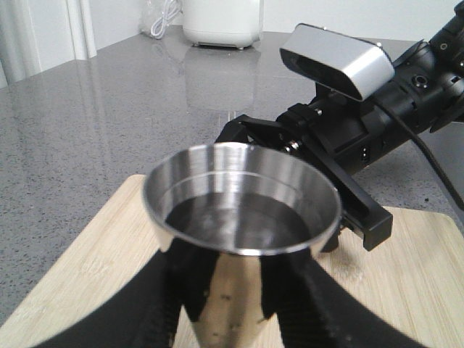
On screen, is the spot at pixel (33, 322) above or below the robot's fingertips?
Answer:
below
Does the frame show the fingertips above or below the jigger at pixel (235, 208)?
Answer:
below
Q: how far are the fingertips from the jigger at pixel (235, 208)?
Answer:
2.1cm
